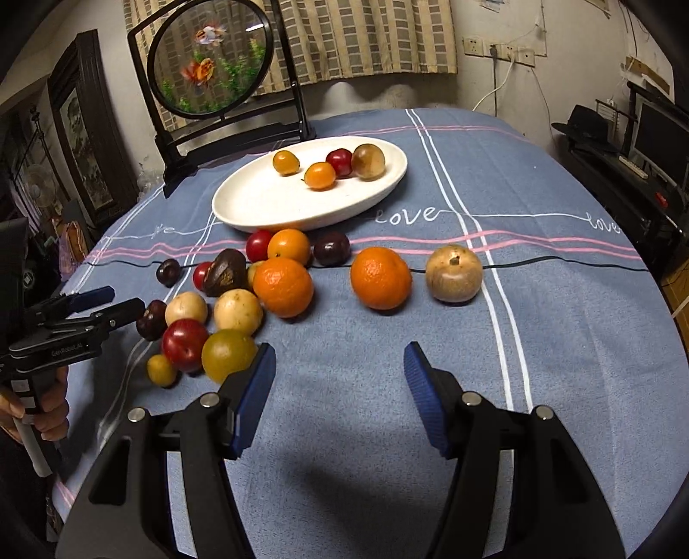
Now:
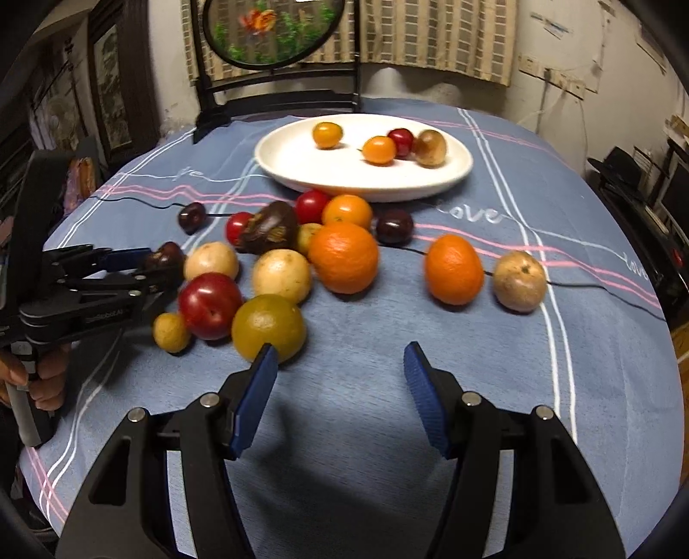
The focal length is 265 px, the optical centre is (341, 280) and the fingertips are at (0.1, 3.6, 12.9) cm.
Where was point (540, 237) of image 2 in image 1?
[480, 222]
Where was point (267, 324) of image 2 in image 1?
[225, 353]
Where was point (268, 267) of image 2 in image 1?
[222, 307]
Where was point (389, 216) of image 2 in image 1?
[325, 239]
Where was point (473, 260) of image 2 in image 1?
[393, 265]
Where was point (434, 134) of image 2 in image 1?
[368, 148]
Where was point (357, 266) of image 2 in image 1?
[289, 294]
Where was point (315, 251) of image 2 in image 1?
[256, 287]
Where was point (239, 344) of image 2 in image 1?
[208, 372]
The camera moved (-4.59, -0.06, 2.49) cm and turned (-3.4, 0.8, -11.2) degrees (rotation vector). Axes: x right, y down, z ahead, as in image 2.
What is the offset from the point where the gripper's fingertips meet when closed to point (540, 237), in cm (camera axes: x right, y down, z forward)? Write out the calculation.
Match in image 1: (480, 222)
Lens distortion: too large to triangulate
Depth by eye ≈ 18.8 cm
Right of the camera ≈ 18.1 cm
Down from the camera ≈ -4.0 cm
Offset = (right, down, depth) - fingertips = (18.1, -4.0, 18.8) - (0.1, 3.6, 12.9) = (18.0, -7.6, 5.9) cm
Would the fingertips close on that exact spot? no
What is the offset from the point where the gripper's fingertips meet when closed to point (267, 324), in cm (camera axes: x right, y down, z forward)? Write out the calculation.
Match in image 1: (225, 353)
Lens distortion: too large to triangulate
Depth by eye ≈ 12.3 cm
Right of the camera = (x - centre x) × depth / focal length = (267 - 341) × 12.3 / 265 = -3.4 cm
Down from the camera = (y - centre y) × depth / focal length = (324 - 280) × 12.3 / 265 = 2.0 cm
Offset = (right, down, depth) - fingertips = (-3.4, 2.0, 12.3) - (0.1, 3.6, 12.9) = (-3.5, -1.6, -0.6) cm
Would the fingertips close on that exact spot? maybe
